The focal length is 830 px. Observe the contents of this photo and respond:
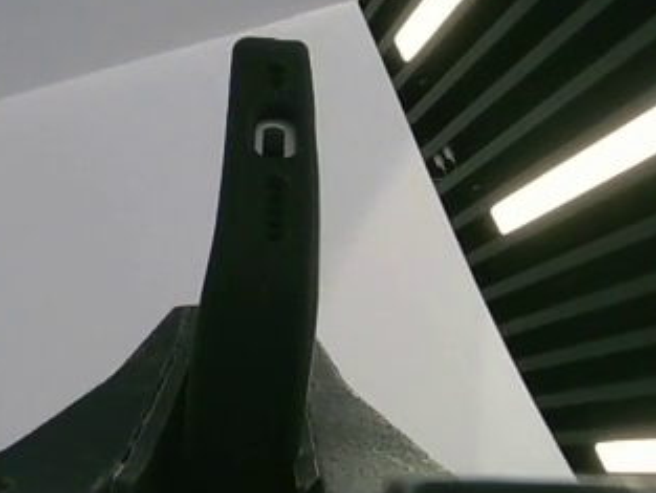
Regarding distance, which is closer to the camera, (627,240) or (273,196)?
(273,196)

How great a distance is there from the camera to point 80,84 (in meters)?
0.95

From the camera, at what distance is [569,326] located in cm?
290.9

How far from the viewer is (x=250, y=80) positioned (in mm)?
109

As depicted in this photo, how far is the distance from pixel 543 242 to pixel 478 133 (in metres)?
0.45

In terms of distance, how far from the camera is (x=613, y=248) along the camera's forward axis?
8.228ft

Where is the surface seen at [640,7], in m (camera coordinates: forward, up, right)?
(2.185, 0.622, 0.809)

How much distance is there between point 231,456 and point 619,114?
8.087ft

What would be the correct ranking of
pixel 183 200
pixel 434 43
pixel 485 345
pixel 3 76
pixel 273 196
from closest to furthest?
pixel 273 196
pixel 3 76
pixel 183 200
pixel 485 345
pixel 434 43

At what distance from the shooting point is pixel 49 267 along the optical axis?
88.3cm

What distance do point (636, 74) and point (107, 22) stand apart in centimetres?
179.4

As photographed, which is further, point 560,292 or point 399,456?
point 560,292

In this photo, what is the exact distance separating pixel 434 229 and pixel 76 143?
454 millimetres

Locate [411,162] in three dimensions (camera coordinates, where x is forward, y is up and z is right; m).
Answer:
(1.077, 0.109, 0.107)

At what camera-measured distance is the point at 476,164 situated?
296.7 centimetres

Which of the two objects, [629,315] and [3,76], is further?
[629,315]

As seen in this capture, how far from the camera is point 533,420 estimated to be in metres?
1.03

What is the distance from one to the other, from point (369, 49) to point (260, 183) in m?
1.03

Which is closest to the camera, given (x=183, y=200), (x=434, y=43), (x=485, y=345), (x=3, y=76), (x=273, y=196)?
(x=273, y=196)

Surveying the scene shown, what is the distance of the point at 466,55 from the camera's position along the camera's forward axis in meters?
2.82

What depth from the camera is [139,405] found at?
0.10 meters

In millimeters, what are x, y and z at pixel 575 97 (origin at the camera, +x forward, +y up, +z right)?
(2438, 433, 714)

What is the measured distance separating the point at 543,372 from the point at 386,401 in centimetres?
227.6
